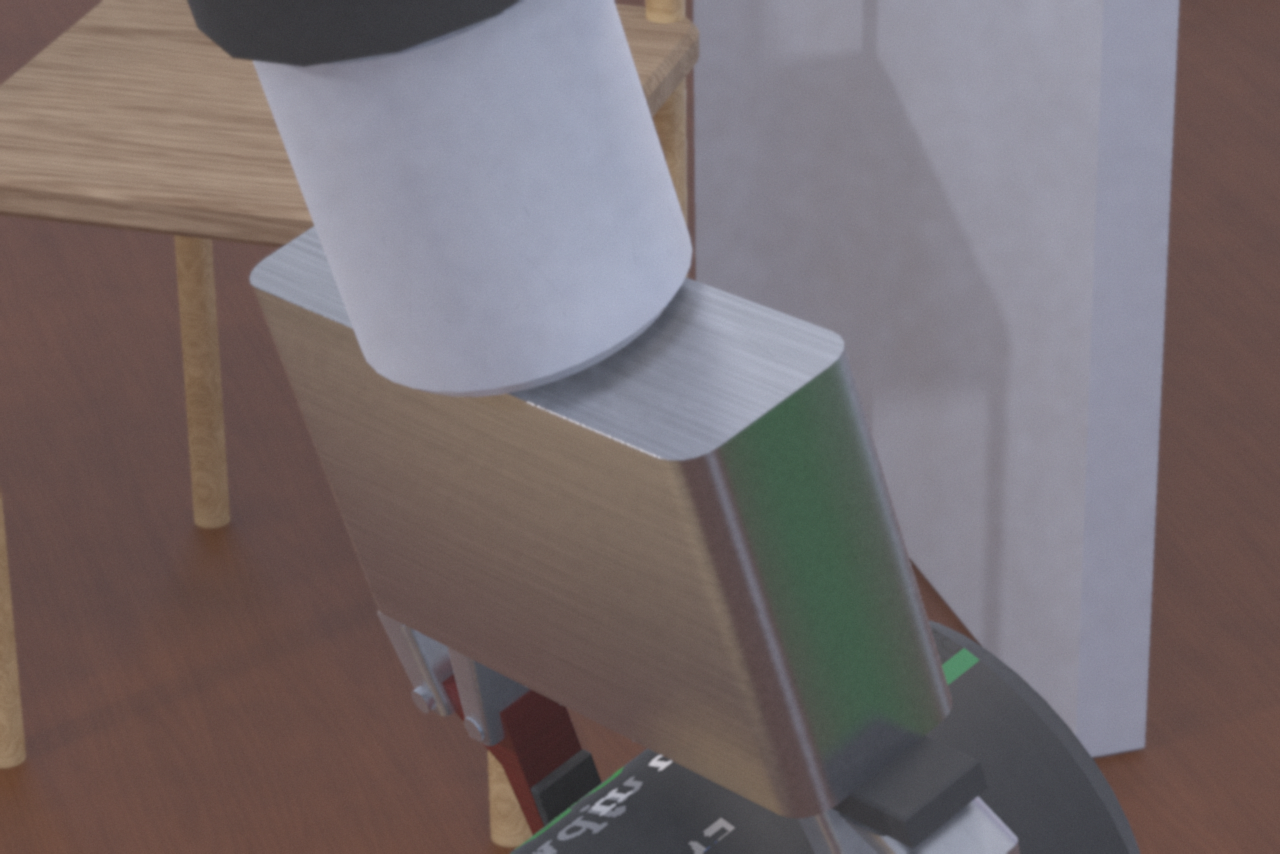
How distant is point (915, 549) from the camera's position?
3.16 metres

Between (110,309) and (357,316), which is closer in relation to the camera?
(357,316)

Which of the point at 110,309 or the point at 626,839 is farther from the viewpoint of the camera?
the point at 110,309

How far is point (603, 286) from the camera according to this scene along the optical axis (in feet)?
1.90

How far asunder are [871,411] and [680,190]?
0.31m

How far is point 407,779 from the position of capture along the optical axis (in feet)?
9.50

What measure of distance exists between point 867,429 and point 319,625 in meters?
2.54

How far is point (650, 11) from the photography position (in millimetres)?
2937

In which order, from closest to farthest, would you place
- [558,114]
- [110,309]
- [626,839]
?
[558,114] < [626,839] < [110,309]

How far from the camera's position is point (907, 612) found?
59.1 cm

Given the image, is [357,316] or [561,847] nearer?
[357,316]

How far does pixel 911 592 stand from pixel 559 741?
0.381 ft

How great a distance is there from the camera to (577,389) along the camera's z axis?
0.58 meters

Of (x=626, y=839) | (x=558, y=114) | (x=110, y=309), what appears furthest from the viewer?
(x=110, y=309)

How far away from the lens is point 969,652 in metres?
0.66

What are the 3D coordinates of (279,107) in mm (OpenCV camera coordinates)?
(-50, -44, 572)

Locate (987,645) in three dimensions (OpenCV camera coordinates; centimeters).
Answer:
(25.6, 16.1, 303.6)

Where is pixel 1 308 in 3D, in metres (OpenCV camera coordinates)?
(-0.561, -0.104, 3.623)

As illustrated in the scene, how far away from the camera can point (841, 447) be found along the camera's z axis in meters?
0.57

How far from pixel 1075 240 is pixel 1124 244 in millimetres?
38

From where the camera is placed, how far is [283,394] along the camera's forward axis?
3458 mm

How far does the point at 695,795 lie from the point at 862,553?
0.08m

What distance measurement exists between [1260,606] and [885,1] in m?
0.54
